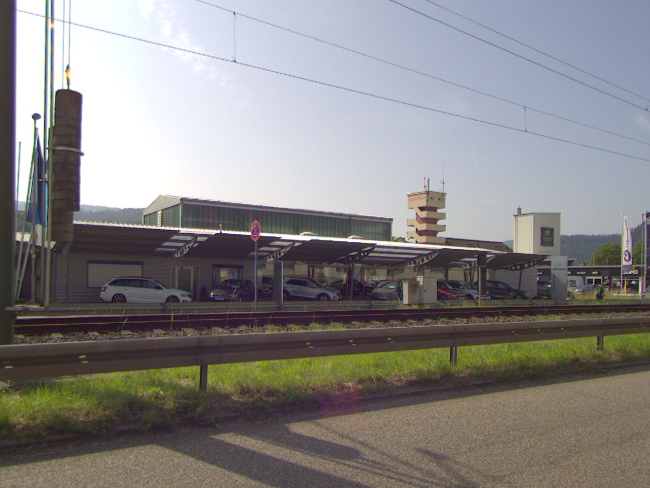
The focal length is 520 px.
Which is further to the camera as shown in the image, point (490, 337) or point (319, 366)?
point (490, 337)

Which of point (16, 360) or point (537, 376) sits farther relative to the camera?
point (537, 376)

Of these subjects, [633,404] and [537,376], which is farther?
[537,376]

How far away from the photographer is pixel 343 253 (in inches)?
1407

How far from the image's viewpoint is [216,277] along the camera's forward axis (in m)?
32.5

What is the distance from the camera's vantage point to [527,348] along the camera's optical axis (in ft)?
30.2

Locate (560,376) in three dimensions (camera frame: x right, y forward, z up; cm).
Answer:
(335, 795, -185)

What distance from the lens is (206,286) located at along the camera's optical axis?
31.5 metres

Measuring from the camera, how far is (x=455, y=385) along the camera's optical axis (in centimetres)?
692

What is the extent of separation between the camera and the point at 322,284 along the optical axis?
105ft

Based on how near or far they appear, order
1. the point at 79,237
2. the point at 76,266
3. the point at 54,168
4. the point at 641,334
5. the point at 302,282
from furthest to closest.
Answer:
the point at 302,282, the point at 76,266, the point at 79,237, the point at 641,334, the point at 54,168

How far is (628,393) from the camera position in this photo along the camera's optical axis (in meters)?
7.20

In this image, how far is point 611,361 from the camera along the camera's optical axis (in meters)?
9.37

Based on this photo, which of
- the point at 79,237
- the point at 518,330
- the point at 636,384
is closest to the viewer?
the point at 636,384

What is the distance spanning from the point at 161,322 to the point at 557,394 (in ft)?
23.0

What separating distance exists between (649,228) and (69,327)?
64338 millimetres

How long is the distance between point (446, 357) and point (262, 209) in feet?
138

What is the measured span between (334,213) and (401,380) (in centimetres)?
4766

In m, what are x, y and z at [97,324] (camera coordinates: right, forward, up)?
(-4.29, 9.42, -1.45)

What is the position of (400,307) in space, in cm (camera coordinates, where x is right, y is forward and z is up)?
(225, 1639, -188)

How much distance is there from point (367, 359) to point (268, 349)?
210 centimetres

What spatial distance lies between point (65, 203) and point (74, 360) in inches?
106

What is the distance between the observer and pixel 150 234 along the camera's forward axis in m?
26.3
